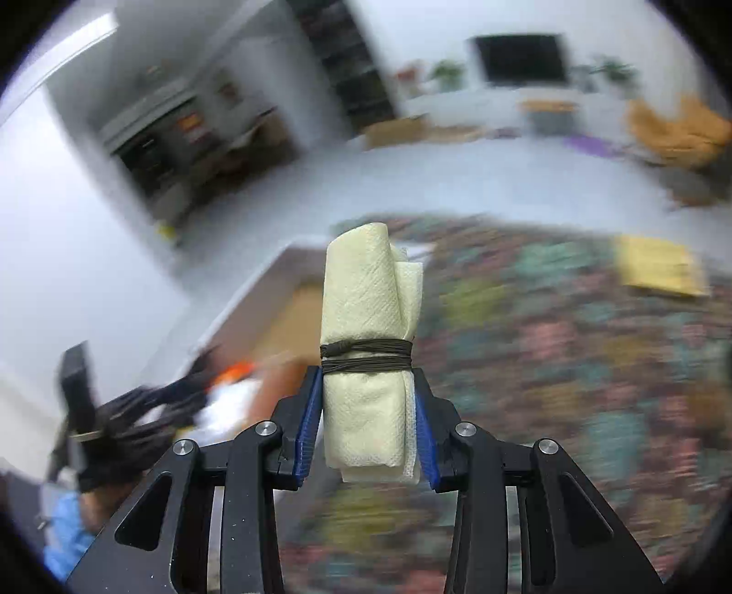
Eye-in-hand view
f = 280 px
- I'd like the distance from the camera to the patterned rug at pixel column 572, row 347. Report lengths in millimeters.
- 296 mm or so.
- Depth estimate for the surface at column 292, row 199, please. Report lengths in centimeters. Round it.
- Its depth is about 257 cm.
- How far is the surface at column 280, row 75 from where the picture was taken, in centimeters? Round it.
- Roughly 294 cm from the viewpoint.
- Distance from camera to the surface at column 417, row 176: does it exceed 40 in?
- Yep.
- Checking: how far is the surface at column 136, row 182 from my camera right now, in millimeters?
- The depth is 3093 mm.
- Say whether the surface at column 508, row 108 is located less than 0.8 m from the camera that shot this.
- Nope.
